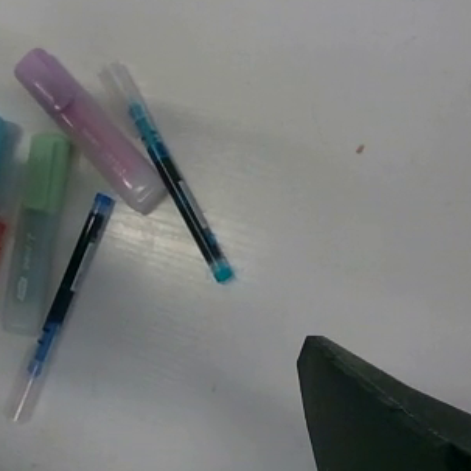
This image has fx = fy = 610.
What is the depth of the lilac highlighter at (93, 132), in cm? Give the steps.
Actual size ≈ 11.7 cm
Opposite edges: (27, 56), (155, 203)
Size in the image = √((155 − 27)² + (203 − 56)²) = 195 px
Distance = focal length × actual size / size in the image = 610 × 11.7 / 195 = 36.6 cm
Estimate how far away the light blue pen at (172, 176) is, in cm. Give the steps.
Actual size ≈ 14.3 cm
Opposite edges: (109, 66), (231, 279)
Size in the image = √((231 − 109)² + (279 − 66)²) = 245 px
Distance = focal length × actual size / size in the image = 610 × 14.3 / 245 = 35.6 cm
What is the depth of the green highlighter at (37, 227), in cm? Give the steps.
Actual size ≈ 11.8 cm
Opposite edges: (21, 333), (53, 132)
Size in the image = √((53 − 21)² + (333 − 132)²) = 204 px
Distance = focal length × actual size / size in the image = 610 × 11.8 / 204 = 35.3 cm
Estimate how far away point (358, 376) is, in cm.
11.2
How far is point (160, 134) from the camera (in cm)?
34.4
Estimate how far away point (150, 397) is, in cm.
33.8
